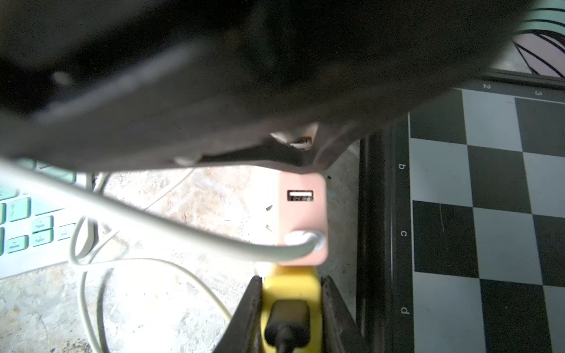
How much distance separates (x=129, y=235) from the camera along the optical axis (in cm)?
15.1

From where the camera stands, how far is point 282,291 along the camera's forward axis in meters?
0.074

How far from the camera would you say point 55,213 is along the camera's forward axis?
14.9 centimetres

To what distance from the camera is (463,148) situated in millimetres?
136

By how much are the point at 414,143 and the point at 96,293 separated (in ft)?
0.808

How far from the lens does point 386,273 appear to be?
117 mm

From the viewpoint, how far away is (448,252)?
0.122m

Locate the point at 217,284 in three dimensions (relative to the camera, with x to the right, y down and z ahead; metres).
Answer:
(-0.053, 0.077, 0.149)

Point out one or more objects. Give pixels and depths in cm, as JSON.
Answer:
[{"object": "yellow charger", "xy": [290, 293], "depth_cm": 7.4}]

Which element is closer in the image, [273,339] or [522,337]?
[273,339]

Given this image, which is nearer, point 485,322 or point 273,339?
point 273,339

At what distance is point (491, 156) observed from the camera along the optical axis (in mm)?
136

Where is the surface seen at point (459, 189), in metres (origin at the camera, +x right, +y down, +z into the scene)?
(0.113, 0.009, 0.130)

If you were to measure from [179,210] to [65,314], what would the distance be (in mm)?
98

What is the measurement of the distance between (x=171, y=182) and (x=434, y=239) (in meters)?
0.191

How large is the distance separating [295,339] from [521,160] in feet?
0.609

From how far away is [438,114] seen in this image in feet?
0.460
